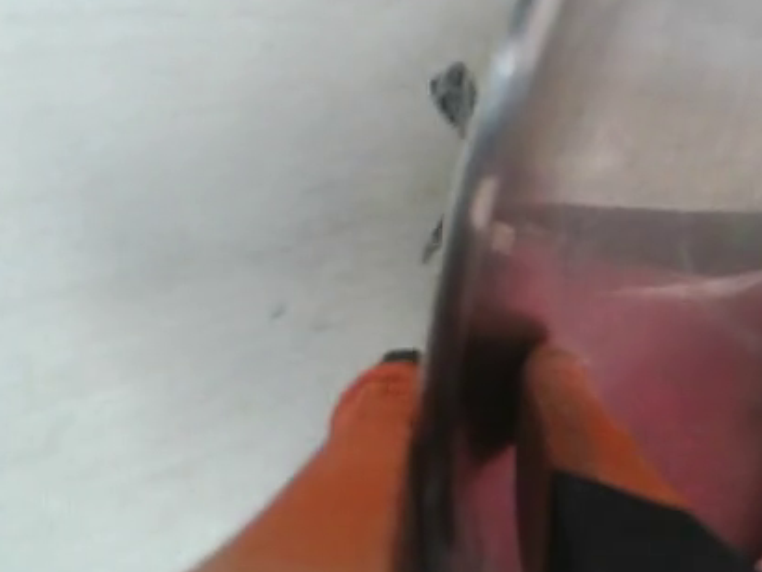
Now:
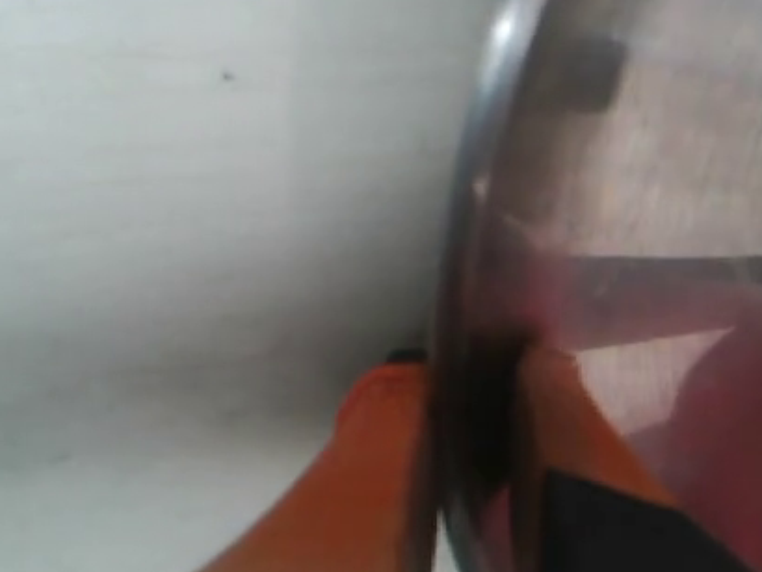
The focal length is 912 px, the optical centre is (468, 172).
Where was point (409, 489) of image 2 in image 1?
on the gripper
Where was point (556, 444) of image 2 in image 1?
on the gripper
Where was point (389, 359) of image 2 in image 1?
on the gripper
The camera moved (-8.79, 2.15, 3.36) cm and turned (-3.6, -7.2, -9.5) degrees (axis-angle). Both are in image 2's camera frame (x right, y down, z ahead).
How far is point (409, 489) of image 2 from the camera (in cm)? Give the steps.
Match in image 1: it moves with the camera, so can't triangulate
Depth by eye ~ 8.6 cm
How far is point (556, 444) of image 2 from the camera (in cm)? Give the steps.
Match in image 1: it moves with the camera, so can't triangulate
Depth by eye ~ 9.1 cm
